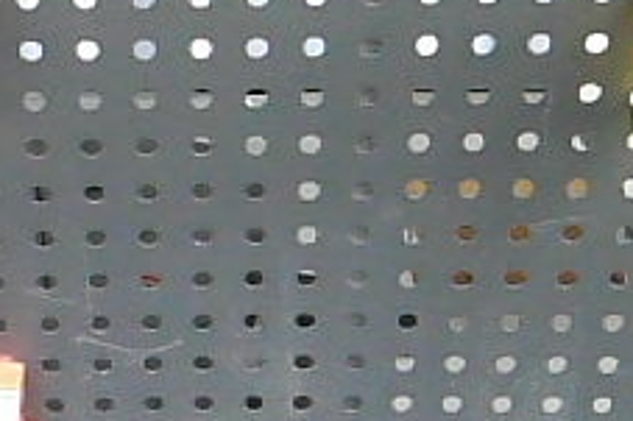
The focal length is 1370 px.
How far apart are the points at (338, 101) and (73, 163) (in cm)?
7.9
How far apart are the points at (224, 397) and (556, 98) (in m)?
0.141
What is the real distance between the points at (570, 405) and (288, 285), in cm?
10.1
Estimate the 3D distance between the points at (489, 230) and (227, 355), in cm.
9.1
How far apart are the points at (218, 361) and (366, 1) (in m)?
0.129
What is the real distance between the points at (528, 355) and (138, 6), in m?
0.168
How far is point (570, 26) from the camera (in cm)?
38.0
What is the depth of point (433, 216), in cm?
40.8
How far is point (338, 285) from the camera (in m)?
0.418
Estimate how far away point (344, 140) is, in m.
0.397
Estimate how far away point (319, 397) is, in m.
0.437
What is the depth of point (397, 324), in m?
0.425
